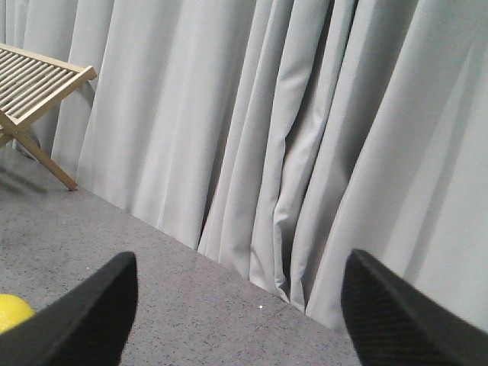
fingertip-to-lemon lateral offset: 19.9 cm to the left
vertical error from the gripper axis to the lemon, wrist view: 15.5 cm down
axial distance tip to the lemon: 17.0 cm
